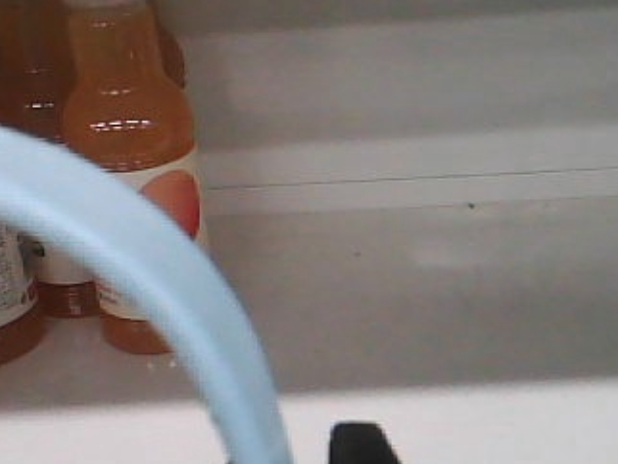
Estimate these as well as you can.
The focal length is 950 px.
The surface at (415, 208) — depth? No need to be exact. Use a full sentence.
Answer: The z-distance from the camera to the surface at (415, 208) is 64 centimetres.
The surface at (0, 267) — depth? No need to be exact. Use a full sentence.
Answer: The z-distance from the camera to the surface at (0, 267) is 48 centimetres.
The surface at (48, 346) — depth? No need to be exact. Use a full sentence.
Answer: The z-distance from the camera to the surface at (48, 346) is 51 centimetres.
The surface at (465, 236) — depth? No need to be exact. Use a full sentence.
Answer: The z-distance from the camera to the surface at (465, 236) is 61 centimetres.
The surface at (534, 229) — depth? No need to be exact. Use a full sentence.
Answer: The z-distance from the camera to the surface at (534, 229) is 61 centimetres.
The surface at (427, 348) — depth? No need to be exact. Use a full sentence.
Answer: The z-distance from the camera to the surface at (427, 348) is 50 centimetres.
